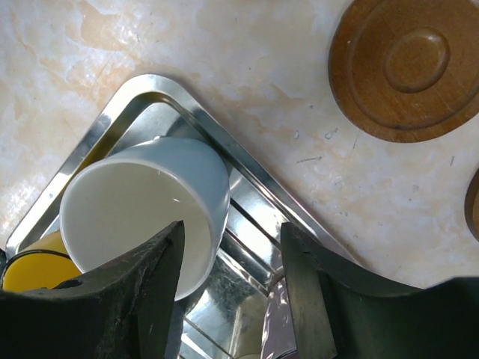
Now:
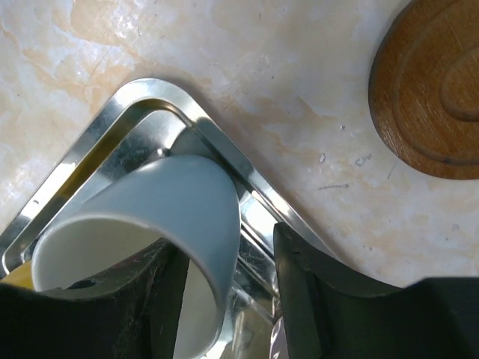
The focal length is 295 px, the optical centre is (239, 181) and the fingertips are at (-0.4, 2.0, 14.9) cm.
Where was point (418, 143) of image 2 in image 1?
[372, 114]
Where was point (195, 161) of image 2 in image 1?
[189, 140]
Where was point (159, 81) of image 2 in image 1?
[155, 76]
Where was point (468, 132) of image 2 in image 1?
[411, 102]
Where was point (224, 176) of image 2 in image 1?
[214, 155]
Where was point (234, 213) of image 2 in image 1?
[224, 188]
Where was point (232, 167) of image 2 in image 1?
[221, 148]
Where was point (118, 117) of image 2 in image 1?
[121, 110]
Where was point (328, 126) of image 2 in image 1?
[299, 107]
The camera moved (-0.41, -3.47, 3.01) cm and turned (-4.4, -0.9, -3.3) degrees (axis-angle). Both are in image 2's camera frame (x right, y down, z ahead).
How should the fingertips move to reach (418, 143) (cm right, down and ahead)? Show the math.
Match in image 1: (372, 114)
Lens distortion: small
With the camera's turn undone = (372, 114) rotated by (4.4, 0.9, 3.3) degrees = (385, 97)
Parallax in y = 97 - 143 = -46 px
Pixels from centre = 97 - 181 = -84 px
Depth = (focal length * move down - pixels from centre * move ahead) / parallax = (295 * (-3.47) - (-84) * 3.01) / (-46) = (-1023.65 - (-252.84)) / (-46) = -770.81 / (-46) = 16.8 cm
Right of the camera ≈ 10.4 cm
Down from the camera ≈ -2.2 cm
From the fingertips = (right, down, depth) - fingertips = (10.4, -2.2, 16.8) - (-0.4, 2.0, 14.9) = (10.8, -4.2, 1.9) cm
If I closed now, would that point be between the fingertips? no
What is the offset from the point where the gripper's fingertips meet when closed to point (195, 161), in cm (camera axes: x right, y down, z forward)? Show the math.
Match in image 1: (189, 140)
Lens distortion: small
With the camera's turn undone = (189, 140) rotated by (4.4, 0.9, 3.3) degrees = (196, 114)
Parallax in y = 114 - 161 = -47 px
Pixels from centre = 114 - 181 = -67 px
Depth = (focal length * move down - pixels from centre * move ahead) / parallax = (295 * (-3.47) - (-67) * 3.01) / (-47) = (-1023.65 - (-201.67)) / (-47) = -821.98 / (-47) = 17.5 cm
Right of the camera = (x - centre x) * depth / focal length = (195 - 239) * 17.5 / 295 = -2.6 cm
Down from the camera = (y - centre y) * depth / focal length = (161 - 181) * 17.5 / 295 = -1.2 cm
From the fingertips = (right, down, depth) - fingertips = (-2.6, -1.2, 17.5) - (-0.4, 2.0, 14.9) = (-2.2, -3.2, 2.6) cm
If I closed now, would that point be between the fingertips? no
